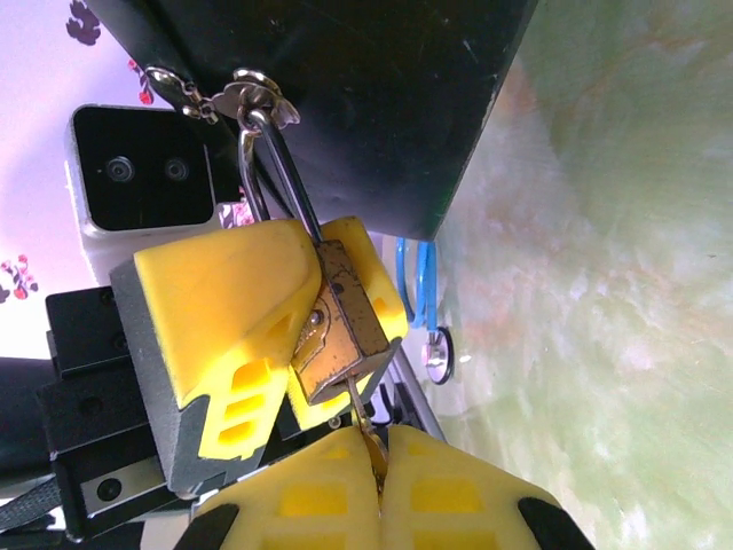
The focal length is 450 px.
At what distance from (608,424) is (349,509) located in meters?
0.136

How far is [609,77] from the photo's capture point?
15.3 centimetres

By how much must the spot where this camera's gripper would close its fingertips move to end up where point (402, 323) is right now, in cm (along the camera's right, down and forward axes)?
(0.6, -2.4, 1.9)

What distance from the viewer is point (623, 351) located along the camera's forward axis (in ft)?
0.501

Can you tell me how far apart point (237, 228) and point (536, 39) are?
18.0 cm

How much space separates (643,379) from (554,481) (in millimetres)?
83

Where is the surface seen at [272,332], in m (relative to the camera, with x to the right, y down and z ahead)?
(-0.019, 0.011, 0.086)

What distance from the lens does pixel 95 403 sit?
0.410 feet

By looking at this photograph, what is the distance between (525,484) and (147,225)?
0.139 meters

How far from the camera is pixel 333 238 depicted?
0.303ft

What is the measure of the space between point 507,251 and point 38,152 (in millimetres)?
690

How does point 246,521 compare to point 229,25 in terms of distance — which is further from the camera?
point 229,25

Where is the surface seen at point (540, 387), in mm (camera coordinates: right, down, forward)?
(81, 53, 211)

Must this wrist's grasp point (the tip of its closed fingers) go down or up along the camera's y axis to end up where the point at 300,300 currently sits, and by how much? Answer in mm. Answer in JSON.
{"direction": "up", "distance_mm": 32}

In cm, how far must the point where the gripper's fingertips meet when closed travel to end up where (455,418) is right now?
26.8

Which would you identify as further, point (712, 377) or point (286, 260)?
point (712, 377)

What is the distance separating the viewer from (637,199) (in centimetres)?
14.3

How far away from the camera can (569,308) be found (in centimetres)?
18.4

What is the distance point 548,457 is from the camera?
206mm

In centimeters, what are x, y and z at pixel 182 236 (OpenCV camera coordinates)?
(-6.9, -1.4, 16.4)

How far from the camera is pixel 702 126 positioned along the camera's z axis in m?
0.118

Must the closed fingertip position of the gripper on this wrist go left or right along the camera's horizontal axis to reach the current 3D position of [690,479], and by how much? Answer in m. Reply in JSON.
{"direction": "right", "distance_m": 0.091}

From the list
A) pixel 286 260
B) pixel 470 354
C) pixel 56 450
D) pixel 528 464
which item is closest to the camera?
pixel 286 260

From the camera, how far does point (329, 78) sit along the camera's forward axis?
0.105m

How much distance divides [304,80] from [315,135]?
23 millimetres

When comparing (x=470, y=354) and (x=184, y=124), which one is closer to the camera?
(x=184, y=124)

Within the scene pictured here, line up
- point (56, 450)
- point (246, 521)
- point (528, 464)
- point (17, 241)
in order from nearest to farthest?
point (246, 521)
point (56, 450)
point (528, 464)
point (17, 241)
